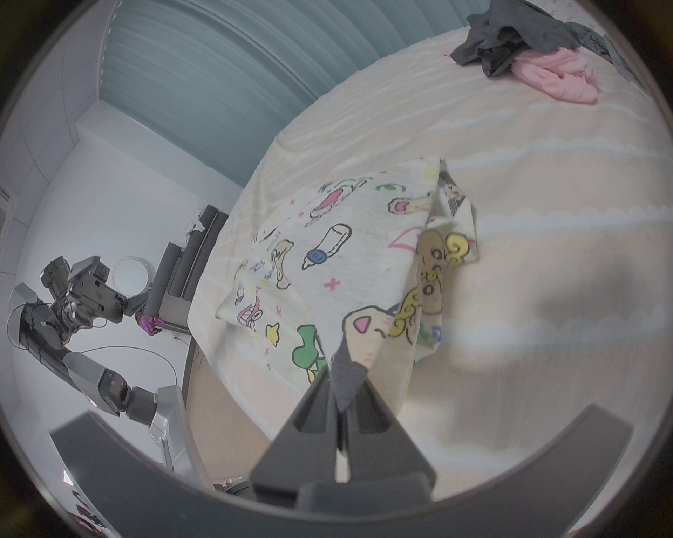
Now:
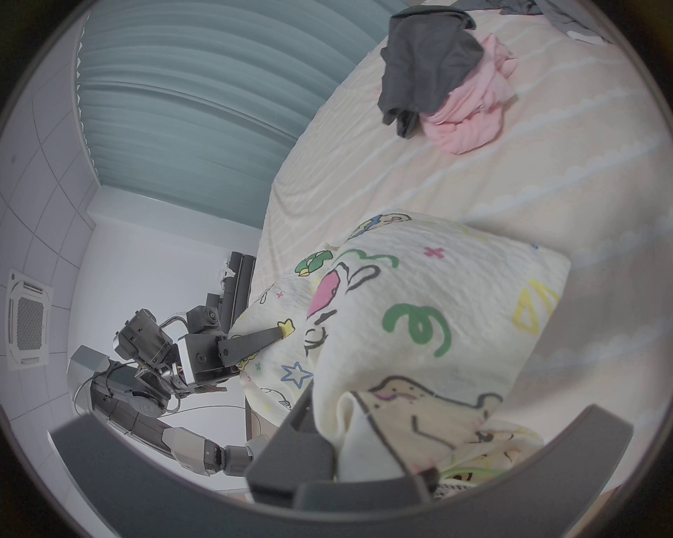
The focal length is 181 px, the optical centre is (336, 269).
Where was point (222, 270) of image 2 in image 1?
[192, 222]
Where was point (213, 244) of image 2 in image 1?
[191, 192]
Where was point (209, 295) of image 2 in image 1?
[170, 245]
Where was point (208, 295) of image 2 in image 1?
[169, 244]
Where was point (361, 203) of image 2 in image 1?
[426, 117]
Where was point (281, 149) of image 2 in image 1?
[298, 106]
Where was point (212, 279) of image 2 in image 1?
[179, 229]
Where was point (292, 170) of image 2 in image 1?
[307, 119]
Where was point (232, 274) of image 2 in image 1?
[201, 229]
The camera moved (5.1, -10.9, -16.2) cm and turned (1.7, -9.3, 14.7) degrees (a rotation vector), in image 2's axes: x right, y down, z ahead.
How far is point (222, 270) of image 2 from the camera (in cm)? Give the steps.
Match in image 1: (192, 222)
Lens distortion: too large to triangulate
Depth ≈ 224.1 cm
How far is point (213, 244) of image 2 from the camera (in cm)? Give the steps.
Match in image 1: (191, 192)
Lens distortion: too large to triangulate
Depth ≈ 220.7 cm
